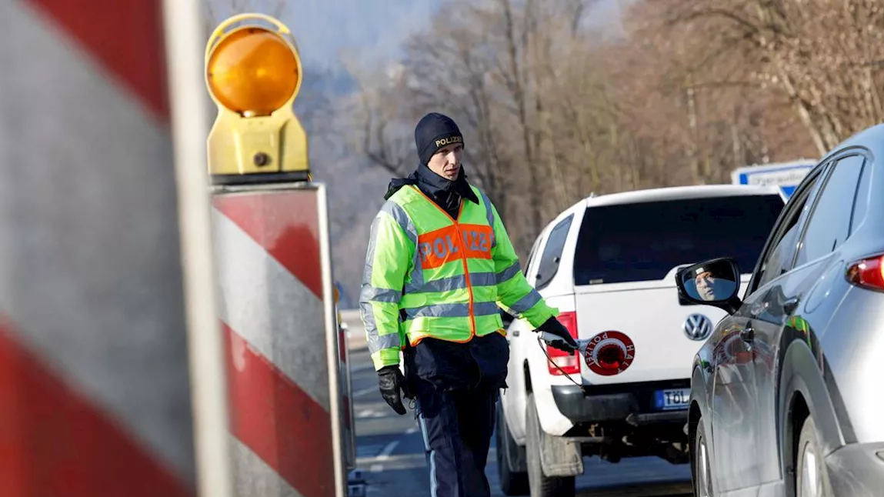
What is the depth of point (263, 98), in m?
7.285
